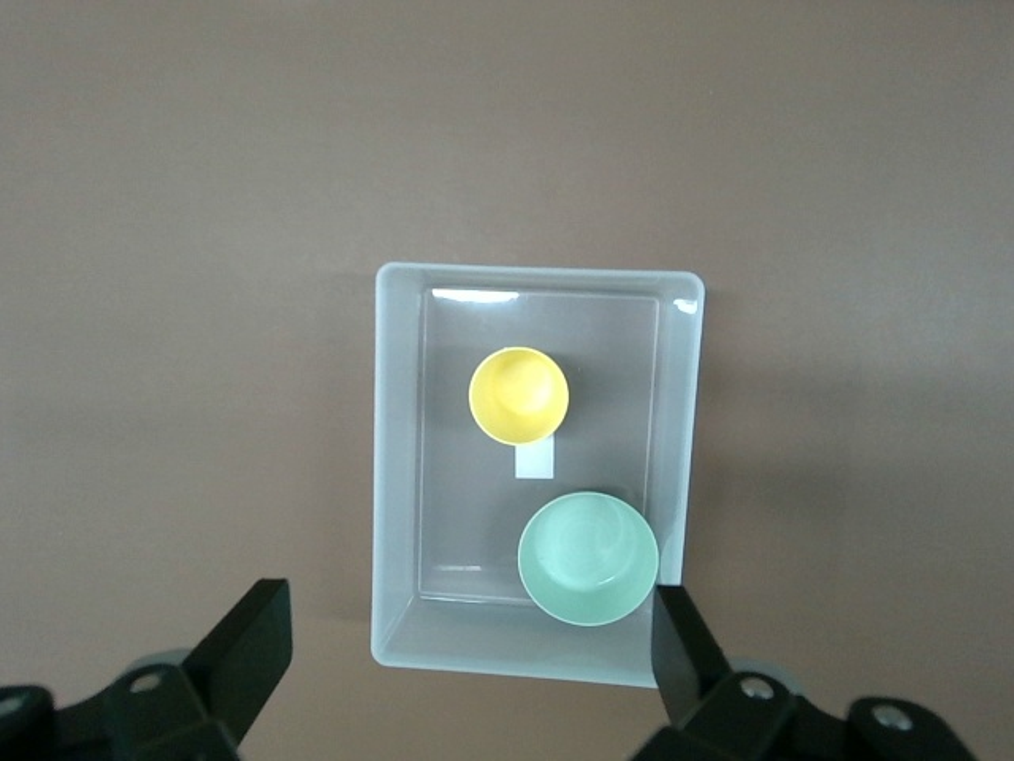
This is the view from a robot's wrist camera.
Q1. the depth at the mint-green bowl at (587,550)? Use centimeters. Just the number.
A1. 57.2

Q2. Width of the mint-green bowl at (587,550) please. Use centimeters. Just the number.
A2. 11.9

